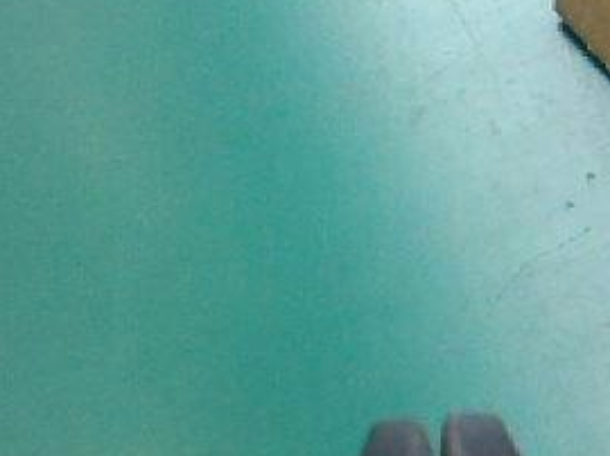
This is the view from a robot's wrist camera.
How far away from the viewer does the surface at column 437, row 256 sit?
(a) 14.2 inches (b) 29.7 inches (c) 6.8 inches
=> a
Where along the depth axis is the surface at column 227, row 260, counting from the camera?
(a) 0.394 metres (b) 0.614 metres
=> a
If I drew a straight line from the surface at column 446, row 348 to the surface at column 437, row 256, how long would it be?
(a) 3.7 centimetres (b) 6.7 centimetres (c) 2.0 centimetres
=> a
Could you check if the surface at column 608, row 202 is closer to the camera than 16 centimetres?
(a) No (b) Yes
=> a
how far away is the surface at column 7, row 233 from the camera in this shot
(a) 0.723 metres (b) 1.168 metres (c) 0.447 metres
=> c
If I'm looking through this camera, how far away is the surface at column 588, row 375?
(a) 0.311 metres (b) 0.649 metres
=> a
